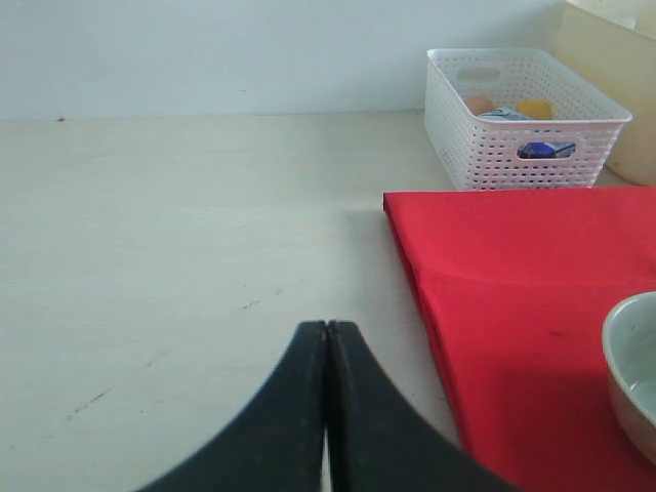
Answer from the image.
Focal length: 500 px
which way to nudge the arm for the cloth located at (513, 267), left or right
right

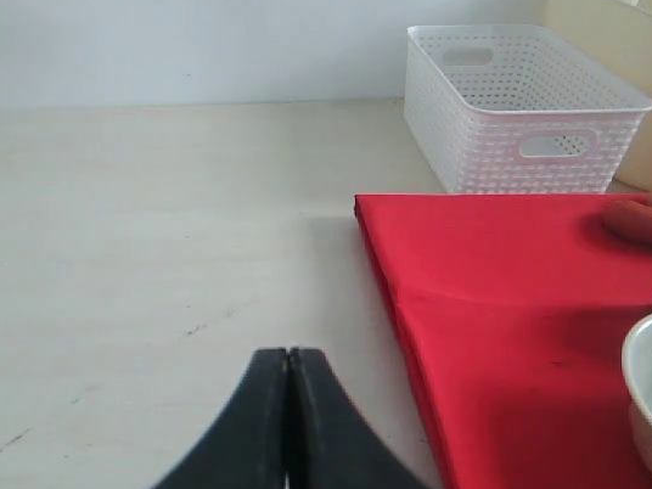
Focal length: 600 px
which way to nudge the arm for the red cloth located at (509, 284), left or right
right

